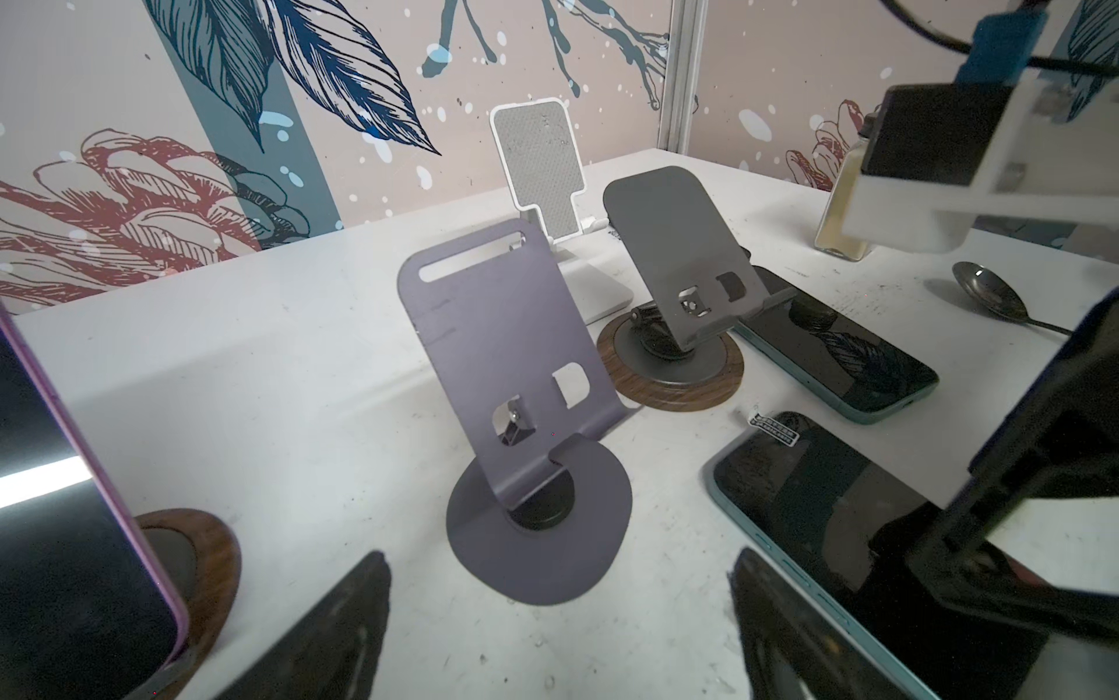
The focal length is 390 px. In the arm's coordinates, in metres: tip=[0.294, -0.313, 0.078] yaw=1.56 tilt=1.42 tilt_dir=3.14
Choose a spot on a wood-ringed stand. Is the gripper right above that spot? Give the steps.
Wood-ringed stand: pixel (211, 545)
Where the gripper would land: (561, 674)
Error right in the image ≈ -0.149 m
Error up in the image ≈ 0.040 m
Image right, in the arm's axes = (cos(yaw), sin(yaw)) = (cos(1.56), sin(1.56)) = (0.011, 1.000)
Image up, in the arm's axes = (-sin(yaw), cos(yaw)) = (-1.000, 0.011)
Move = error right · image right + error up · image up = -0.149 · (0.011, 1.000) + 0.040 · (-1.000, 0.011) = (-0.042, -0.149) m
Goal = tip + move = (0.294, -0.313) + (-0.042, -0.149) = (0.252, -0.462) m
Distance to move = √((-0.042)² + (-0.149)²) = 0.155 m
Lined up (within 0.02 m)? 0.155 ≥ 0.02, so no
